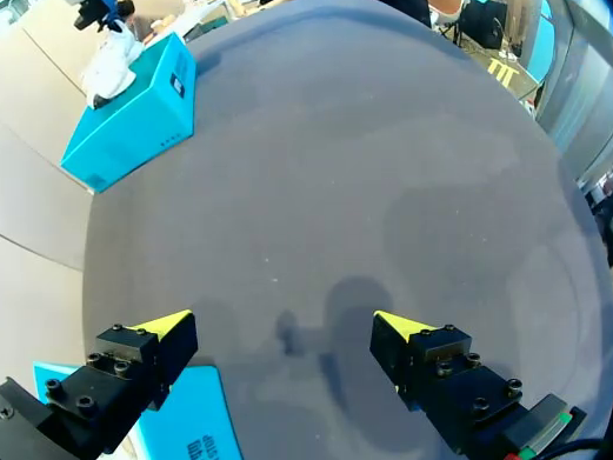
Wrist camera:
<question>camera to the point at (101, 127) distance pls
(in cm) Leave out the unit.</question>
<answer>31.1</answer>
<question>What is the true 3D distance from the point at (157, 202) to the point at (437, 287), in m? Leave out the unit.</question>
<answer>0.446</answer>
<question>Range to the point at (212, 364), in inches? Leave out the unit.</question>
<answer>10.4</answer>
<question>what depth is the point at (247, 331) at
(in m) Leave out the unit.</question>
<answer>0.273</answer>
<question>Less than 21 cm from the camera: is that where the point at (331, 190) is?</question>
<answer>No.</answer>
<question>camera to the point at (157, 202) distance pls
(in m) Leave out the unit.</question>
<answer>0.382</answer>
